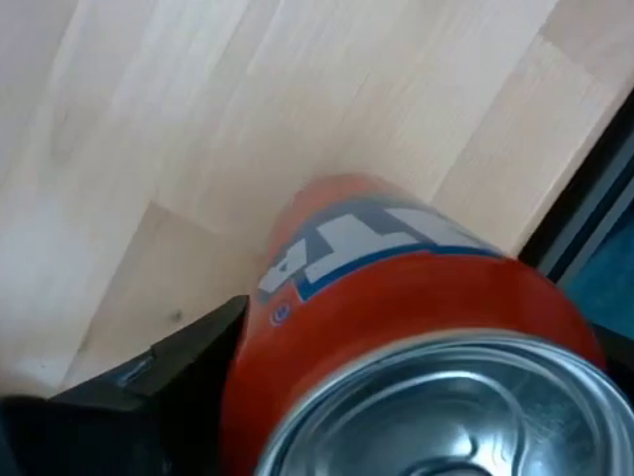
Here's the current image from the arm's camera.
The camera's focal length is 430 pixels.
Q: How far away is the red cylindrical soda can from the hand's fingertips? Write numbers in words.
A: five centimetres
